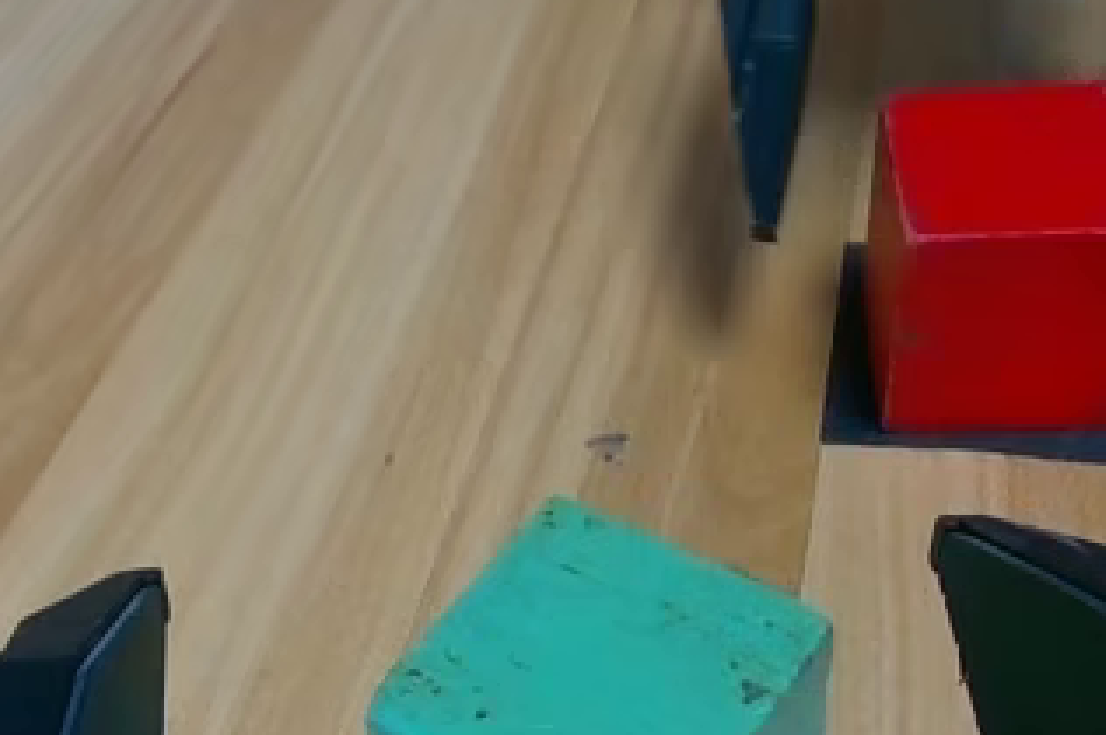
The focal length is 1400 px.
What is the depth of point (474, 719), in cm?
16.7
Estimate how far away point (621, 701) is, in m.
0.17
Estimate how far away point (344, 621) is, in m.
0.23
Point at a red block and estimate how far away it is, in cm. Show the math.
Position in the image: (1034, 211)
Edges: (1027, 89), (1034, 428)
Size in pixels = √((1034 - 1027)² + (428 - 89)²) = 339 px
Actual size ≈ 5.4 cm
Depth = focal length × actual size / size in pixels = 1400 × 5.4 / 339 = 22.3 cm
